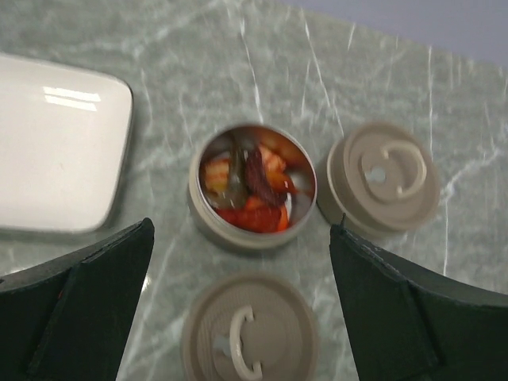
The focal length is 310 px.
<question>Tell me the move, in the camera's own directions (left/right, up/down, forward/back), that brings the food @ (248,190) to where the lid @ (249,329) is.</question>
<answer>Right 0.002 m, down 0.115 m, back 0.031 m</answer>
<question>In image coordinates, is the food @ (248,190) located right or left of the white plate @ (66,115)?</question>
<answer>Right</answer>
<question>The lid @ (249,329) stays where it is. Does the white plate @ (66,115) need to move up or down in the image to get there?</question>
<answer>Down</answer>
